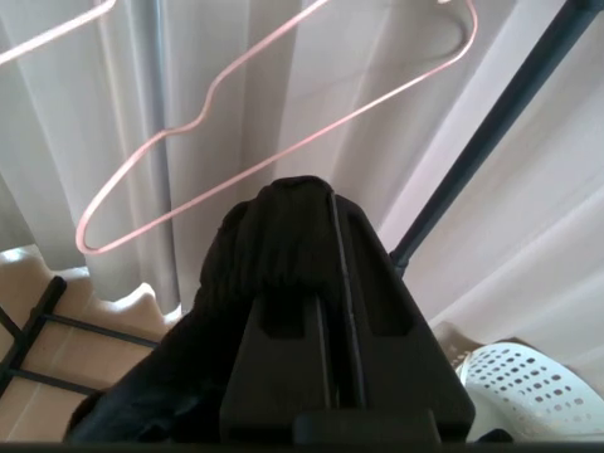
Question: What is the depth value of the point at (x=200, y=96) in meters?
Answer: 0.59 m

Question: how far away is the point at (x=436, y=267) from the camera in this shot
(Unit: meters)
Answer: 0.79 m

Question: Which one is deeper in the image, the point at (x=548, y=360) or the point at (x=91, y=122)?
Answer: the point at (x=548, y=360)

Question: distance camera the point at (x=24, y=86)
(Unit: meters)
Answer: 0.63 m

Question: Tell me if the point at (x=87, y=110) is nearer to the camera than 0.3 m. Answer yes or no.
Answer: no

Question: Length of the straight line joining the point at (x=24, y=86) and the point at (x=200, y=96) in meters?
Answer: 0.30 m

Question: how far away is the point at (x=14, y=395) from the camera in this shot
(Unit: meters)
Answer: 0.95 m

